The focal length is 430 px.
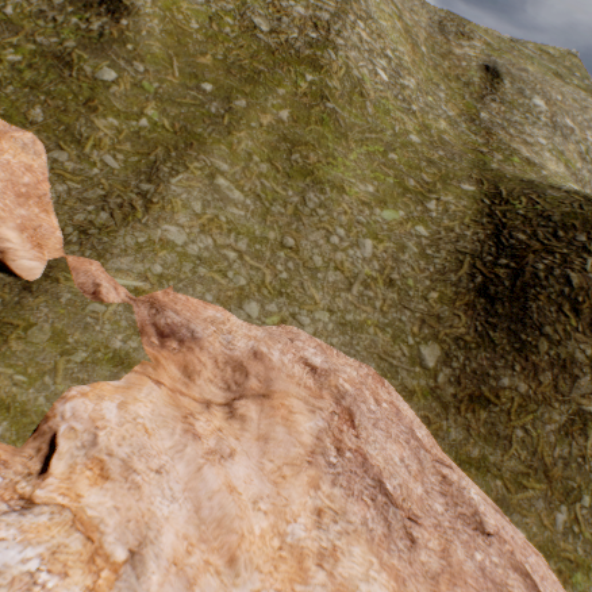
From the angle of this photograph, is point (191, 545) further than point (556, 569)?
No

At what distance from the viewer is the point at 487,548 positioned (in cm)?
1811

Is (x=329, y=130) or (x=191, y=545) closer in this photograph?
(x=191, y=545)

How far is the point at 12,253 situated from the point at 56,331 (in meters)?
4.43

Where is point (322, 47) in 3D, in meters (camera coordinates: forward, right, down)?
(36.30, 2.30, -21.62)

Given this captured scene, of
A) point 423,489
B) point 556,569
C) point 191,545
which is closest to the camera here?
point 191,545

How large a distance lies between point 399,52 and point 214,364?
40.3 metres

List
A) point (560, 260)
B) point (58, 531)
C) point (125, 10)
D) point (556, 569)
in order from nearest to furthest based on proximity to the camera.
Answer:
point (58, 531)
point (556, 569)
point (560, 260)
point (125, 10)

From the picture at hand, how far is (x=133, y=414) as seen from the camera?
17195mm

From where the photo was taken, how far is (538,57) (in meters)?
69.9

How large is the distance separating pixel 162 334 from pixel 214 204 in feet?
28.4

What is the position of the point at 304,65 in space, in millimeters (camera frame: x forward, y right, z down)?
(34787, 745, -19199)

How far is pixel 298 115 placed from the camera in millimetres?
31658

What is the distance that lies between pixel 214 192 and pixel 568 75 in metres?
73.0

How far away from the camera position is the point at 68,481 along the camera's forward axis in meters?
15.0

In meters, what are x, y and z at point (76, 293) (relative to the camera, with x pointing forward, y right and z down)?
(19.50, -9.76, -0.16)

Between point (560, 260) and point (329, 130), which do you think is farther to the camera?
point (329, 130)

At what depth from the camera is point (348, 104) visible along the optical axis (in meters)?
34.4

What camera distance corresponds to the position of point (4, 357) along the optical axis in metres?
17.2

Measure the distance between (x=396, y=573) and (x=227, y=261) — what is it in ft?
51.3

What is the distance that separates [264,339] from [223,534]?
8.26 meters

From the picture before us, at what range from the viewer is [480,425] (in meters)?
22.7

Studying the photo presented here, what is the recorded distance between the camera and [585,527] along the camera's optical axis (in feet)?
71.1
